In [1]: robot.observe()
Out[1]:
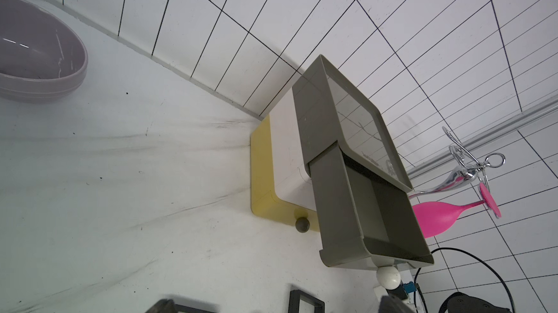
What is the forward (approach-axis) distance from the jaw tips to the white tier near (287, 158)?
0.27 metres

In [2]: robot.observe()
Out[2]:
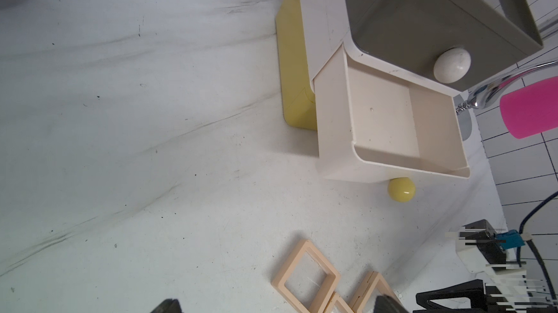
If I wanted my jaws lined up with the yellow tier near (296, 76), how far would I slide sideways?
right by 0.04 metres

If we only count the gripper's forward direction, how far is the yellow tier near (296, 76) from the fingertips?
0.26 metres

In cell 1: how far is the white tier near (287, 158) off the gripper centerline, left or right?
right by 0.03 metres

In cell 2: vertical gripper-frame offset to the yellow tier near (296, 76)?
up by 0.08 metres

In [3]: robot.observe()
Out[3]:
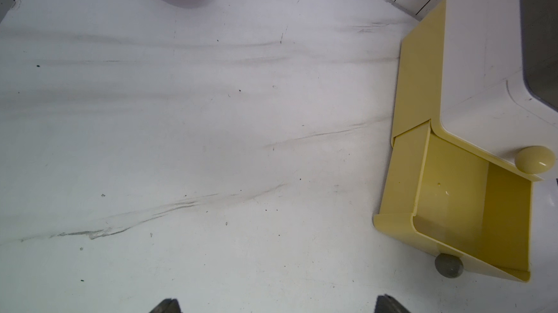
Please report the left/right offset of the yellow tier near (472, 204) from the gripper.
right by 0.32 metres

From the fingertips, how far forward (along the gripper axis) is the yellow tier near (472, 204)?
0.23 metres

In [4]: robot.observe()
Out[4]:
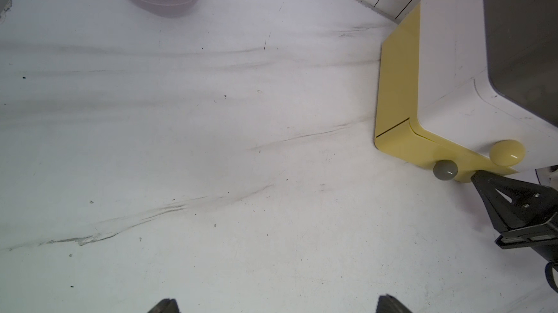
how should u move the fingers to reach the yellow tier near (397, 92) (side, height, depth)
right by 0.18 metres / up by 0.06 metres / forward by 0.26 metres

